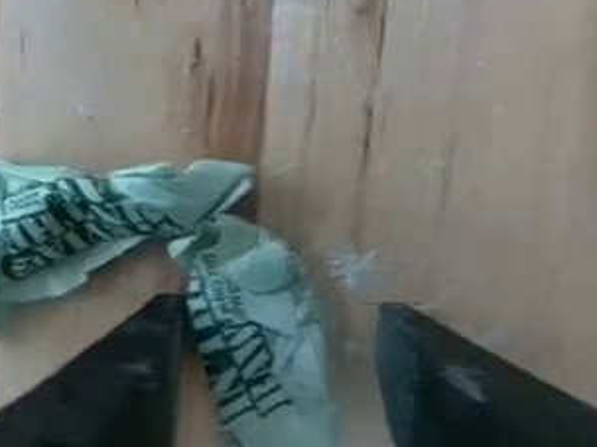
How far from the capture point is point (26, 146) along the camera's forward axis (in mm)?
86

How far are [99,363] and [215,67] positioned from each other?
4.2 cm

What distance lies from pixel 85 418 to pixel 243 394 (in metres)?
0.024

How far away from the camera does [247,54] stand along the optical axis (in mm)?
88

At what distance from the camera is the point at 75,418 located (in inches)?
2.48

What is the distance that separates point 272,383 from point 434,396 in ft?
0.070

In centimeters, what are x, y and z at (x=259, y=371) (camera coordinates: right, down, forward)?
(-0.5, 1.9, 8.2)

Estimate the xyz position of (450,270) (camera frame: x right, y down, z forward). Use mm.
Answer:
(22, 7, 95)

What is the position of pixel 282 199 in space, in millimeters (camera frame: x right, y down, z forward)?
(-2, -3, 89)

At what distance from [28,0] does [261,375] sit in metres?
0.059

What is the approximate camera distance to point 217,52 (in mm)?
87

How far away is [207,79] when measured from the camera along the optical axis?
0.088m

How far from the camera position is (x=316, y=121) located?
9.0 centimetres

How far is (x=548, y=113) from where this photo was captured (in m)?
0.095

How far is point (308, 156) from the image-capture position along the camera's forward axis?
0.293ft

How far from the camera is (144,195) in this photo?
79 mm

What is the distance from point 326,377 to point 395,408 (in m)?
0.018

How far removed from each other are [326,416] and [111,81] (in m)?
0.054
